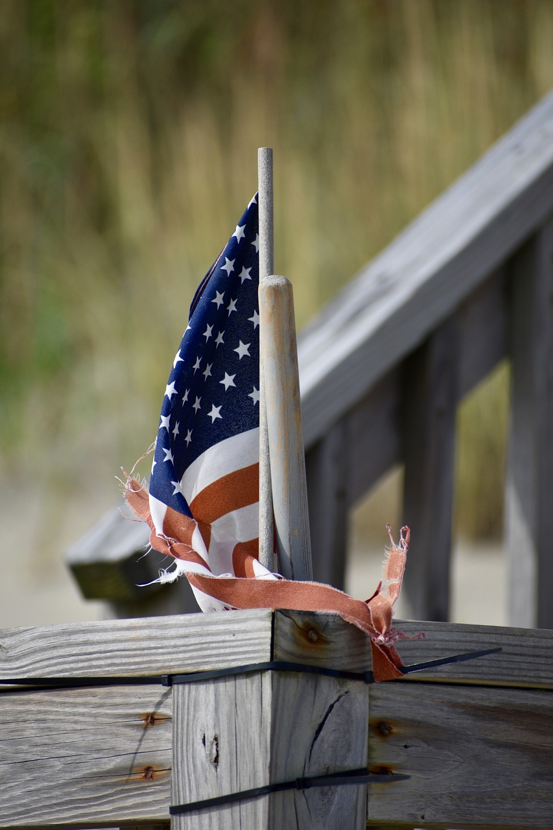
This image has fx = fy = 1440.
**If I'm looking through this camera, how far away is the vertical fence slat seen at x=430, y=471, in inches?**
56.7

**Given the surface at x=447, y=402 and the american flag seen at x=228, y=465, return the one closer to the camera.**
american flag seen at x=228, y=465

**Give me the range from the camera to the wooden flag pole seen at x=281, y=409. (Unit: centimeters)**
91.0

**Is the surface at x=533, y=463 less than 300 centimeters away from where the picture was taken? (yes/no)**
Yes.

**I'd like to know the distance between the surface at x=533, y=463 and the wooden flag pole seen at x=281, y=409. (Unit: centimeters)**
62.6

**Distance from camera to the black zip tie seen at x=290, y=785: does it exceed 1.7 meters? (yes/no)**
No.

